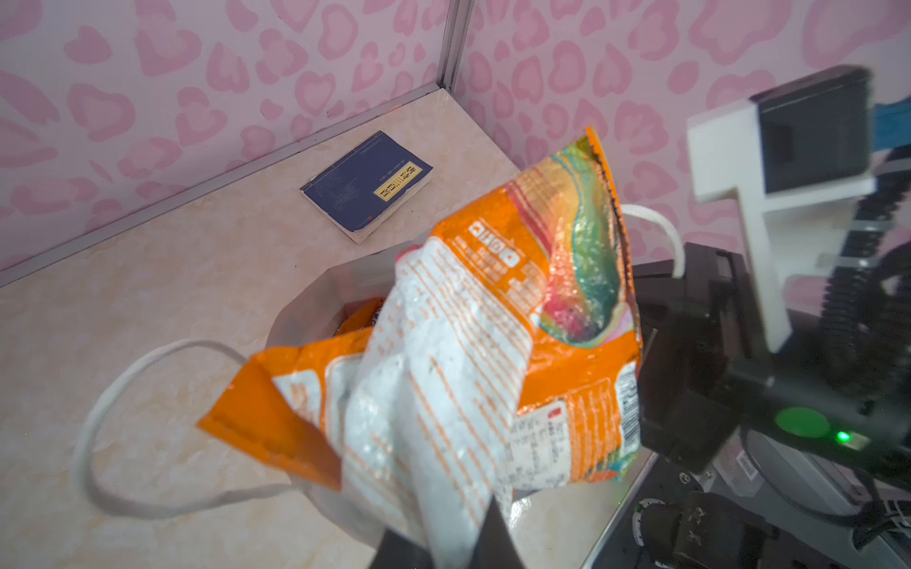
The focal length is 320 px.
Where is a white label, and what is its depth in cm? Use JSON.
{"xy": [539, 451], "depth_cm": 9.2}
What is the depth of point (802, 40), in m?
0.338
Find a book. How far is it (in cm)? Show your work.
Position in the image: (375, 178)
Opposite edges: (328, 217), (405, 148)
Apparent size = sqrt((405 - 328)**2 + (217 - 148)**2) = 103 px
Actual size ~ 18.3 cm
Distance from the camera = focal length * actual size / apparent size = 320 * 18.3 / 103 = 56.9 cm
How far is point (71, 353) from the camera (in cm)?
37.9
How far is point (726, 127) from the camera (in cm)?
11.4
